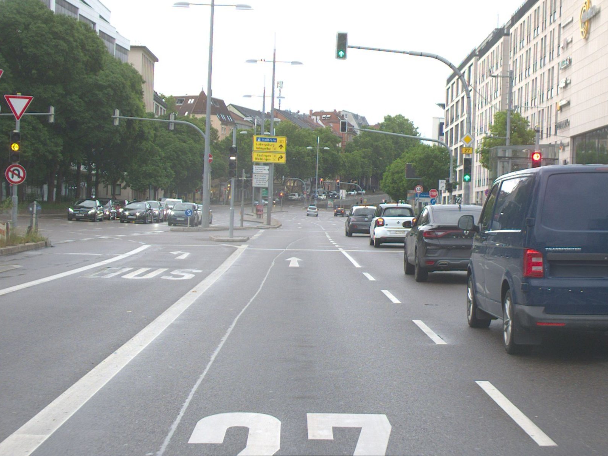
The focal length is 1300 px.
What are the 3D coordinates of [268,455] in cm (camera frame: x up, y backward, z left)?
(-139, -803, 22)

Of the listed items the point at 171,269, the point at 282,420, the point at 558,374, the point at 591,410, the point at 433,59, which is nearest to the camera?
the point at 282,420

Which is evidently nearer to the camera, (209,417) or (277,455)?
(277,455)

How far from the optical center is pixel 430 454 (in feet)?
26.7

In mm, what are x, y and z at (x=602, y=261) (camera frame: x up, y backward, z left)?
(-319, -12516, -2874)

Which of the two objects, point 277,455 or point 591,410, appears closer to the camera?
point 277,455

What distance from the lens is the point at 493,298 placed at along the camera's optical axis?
51.0 feet

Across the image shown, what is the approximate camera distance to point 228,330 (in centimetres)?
1624

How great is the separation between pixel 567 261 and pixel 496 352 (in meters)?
2.04

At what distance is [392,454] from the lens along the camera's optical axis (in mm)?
8142

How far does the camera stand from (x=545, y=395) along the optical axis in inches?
423

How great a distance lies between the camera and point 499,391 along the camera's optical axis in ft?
35.7

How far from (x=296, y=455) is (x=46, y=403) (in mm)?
2804

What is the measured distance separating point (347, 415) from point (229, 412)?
0.88 m

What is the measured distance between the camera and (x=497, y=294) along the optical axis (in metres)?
15.0

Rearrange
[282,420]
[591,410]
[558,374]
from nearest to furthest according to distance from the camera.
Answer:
[282,420], [591,410], [558,374]

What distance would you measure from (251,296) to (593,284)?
10.3 m

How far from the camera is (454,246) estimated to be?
25112 mm

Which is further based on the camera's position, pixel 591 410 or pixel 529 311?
pixel 529 311

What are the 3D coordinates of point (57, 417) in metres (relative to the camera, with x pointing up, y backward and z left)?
(-1.36, -9.41, 1.78)

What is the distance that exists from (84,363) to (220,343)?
7.78ft

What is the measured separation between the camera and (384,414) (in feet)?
31.7

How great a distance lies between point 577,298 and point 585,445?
415 cm
